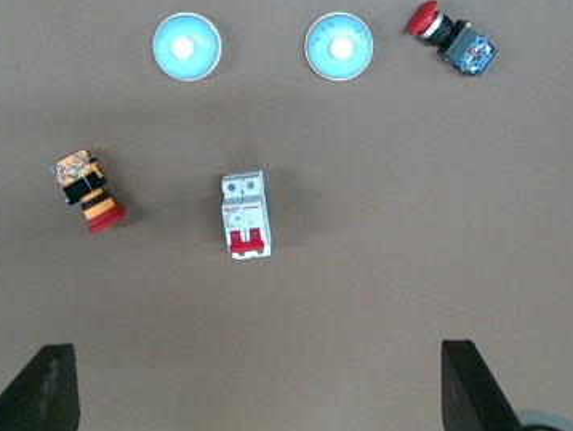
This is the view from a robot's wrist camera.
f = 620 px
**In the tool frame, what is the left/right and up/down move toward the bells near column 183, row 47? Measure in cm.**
Left: 9.1 cm, then up: 8.5 cm.

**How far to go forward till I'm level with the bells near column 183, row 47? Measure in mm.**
412 mm.

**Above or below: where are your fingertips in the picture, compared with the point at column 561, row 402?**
Above.

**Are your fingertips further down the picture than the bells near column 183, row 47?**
Yes.

